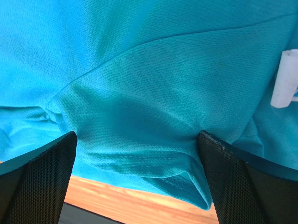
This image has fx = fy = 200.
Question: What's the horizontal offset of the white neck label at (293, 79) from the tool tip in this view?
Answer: right by 8.2 cm

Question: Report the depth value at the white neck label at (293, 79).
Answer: 10.6 cm

